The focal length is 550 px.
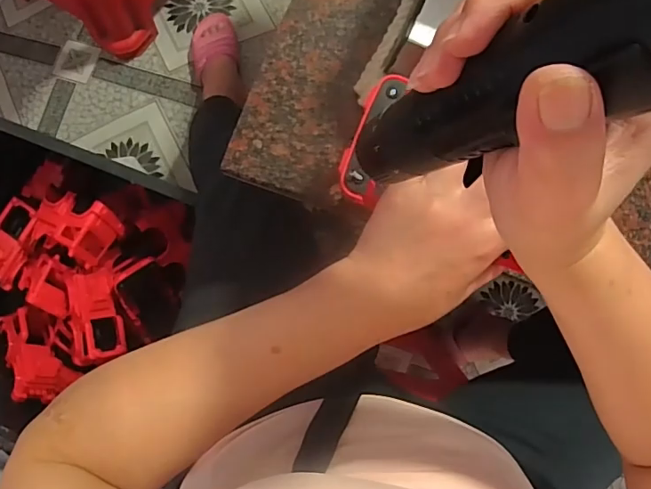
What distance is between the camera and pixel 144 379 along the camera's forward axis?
284 mm

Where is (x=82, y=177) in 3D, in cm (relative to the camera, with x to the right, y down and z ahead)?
(-42.6, -12.6, 89.4)

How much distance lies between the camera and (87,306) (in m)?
0.799

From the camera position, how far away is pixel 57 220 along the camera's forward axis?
77.6 cm

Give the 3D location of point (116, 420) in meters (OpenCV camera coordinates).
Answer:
(-0.114, 0.092, 0.270)

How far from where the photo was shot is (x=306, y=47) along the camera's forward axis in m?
0.402

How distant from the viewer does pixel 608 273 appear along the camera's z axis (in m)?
0.198

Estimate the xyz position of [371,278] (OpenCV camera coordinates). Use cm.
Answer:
(2.6, 1.9, 30.7)

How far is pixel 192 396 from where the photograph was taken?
282mm

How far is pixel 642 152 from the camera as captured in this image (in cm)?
14.2

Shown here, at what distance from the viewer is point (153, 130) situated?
1.069 metres

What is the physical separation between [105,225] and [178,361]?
552 mm

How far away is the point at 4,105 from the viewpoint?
3.442 feet
